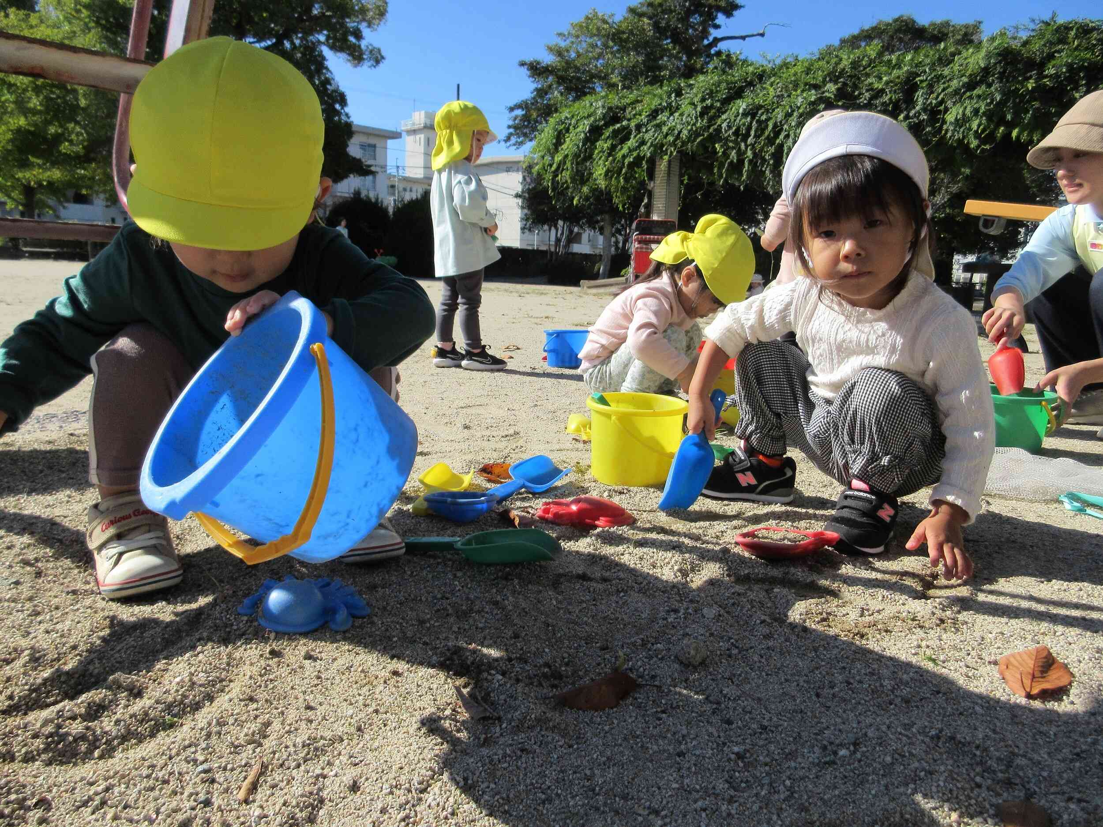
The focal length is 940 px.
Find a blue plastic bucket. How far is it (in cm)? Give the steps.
Pixel: (280, 442)
Edge pixels: (144, 464), (413, 422)
Size in the image = √((413 − 144)² + (464 − 422)²) = 272 px
Actual size ≈ 22.1 cm
Distance = focal length × actual size / size in the image = 940 × 22.1 / 272 = 76.4 cm
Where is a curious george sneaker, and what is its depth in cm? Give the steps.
Pixel: (130, 547)
Edge pixels: (108, 497), (151, 590)
Size in the image = √((151 − 108)² + (590 − 497)²) = 102 px
Actual size ≈ 10.5 cm
Distance = focal length × actual size / size in the image = 940 × 10.5 / 102 = 96.8 cm
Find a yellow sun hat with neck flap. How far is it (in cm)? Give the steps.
Pixel: (224, 148)
Edge pixels: (219, 249), (228, 38)
Size in the image = √((228 − 219)² + (249 − 38)²) = 211 px
Actual size ≈ 17.9 cm
Distance = focal length × actual size / size in the image = 940 × 17.9 / 211 = 79.7 cm
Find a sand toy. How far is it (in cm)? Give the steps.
Pixel: (493, 546)
Edge pixels: (406, 545), (561, 547)
Size in the image = √((561 − 406)² + (547 − 545)²) = 155 px
Actual size ≈ 16.9 cm
Distance = focal length × actual size / size in the image = 940 × 16.9 / 155 = 102.5 cm
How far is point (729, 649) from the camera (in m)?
0.867
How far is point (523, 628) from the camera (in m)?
0.890
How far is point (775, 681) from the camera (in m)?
0.818
